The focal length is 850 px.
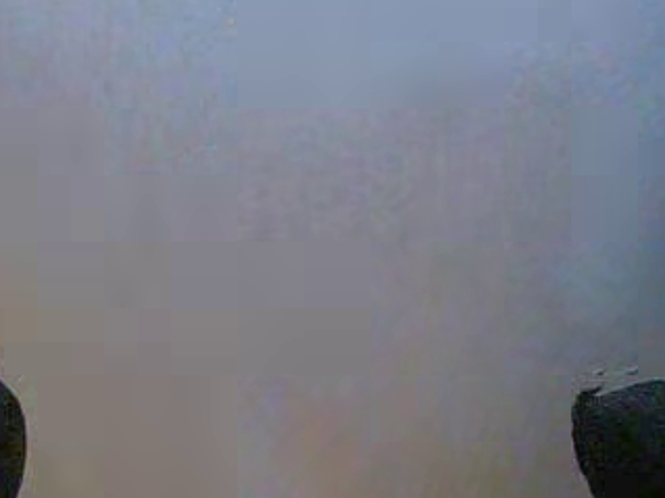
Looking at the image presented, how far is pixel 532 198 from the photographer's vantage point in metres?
0.231

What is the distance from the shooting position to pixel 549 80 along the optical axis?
0.684ft

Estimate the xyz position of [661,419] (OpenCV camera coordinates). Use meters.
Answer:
(0.034, 0.018, 0.091)

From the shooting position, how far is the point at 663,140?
210 mm

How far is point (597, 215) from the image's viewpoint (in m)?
0.228

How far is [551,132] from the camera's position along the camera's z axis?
21.7 cm

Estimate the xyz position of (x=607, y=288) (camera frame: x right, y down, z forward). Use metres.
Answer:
(0.075, 0.011, 0.240)

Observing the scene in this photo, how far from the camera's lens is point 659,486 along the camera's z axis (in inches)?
3.40

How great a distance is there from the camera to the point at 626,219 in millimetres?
226

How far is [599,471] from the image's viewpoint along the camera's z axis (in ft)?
0.331

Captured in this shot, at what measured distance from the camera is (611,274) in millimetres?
237
